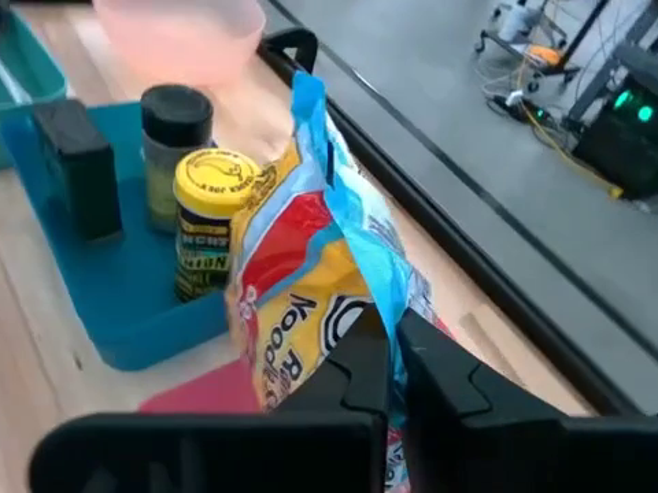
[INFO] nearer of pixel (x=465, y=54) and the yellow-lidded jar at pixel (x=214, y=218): The yellow-lidded jar at pixel (x=214, y=218)
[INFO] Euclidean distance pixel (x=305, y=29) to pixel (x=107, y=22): 0.23 m
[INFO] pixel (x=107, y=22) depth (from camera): 0.45 m
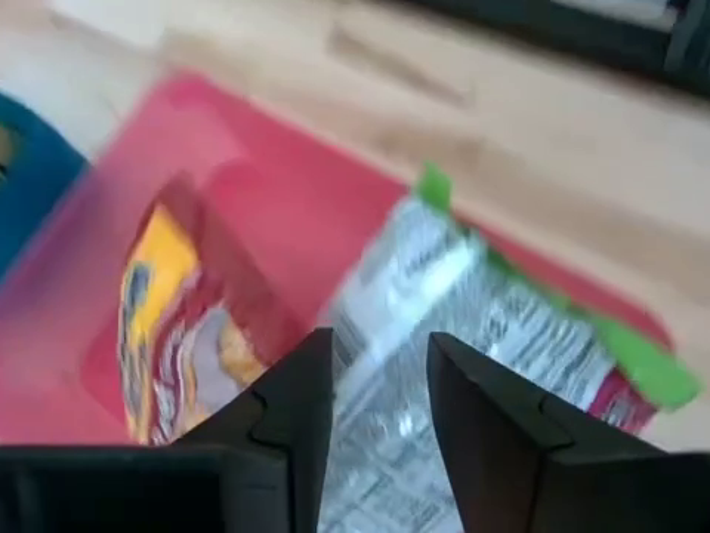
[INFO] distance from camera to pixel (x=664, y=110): 0.25 m
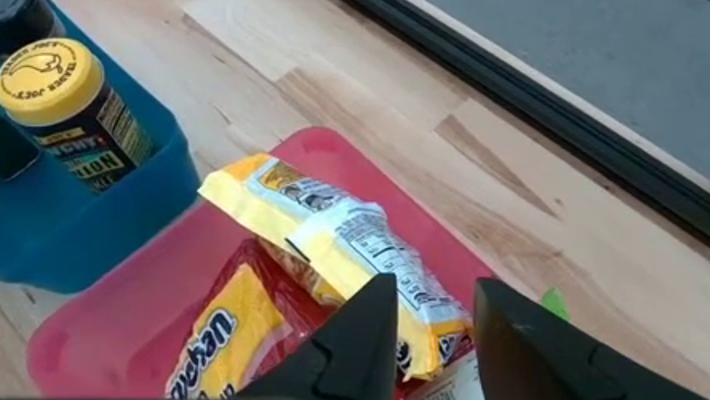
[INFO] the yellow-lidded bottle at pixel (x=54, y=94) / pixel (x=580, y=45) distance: 1.55 m
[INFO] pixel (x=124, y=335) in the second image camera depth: 0.18 m
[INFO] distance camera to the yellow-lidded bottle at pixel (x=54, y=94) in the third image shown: 0.26 m
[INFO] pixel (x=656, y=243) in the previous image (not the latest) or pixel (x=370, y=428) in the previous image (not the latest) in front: Pixel (x=370, y=428) in the previous image (not the latest)
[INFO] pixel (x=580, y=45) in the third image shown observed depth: 1.51 m
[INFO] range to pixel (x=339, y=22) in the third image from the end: 3.02 m
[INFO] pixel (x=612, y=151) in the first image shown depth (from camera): 2.45 m
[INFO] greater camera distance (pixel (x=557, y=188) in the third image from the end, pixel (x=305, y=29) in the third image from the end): Pixel (x=557, y=188) in the third image from the end
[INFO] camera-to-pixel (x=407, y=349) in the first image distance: 0.08 m
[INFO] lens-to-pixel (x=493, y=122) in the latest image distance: 0.36 m
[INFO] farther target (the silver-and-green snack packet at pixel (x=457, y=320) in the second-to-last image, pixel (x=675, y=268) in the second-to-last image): Pixel (x=675, y=268) in the second-to-last image
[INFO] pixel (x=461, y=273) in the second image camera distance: 0.16 m
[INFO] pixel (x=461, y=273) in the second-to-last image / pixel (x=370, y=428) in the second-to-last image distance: 0.06 m
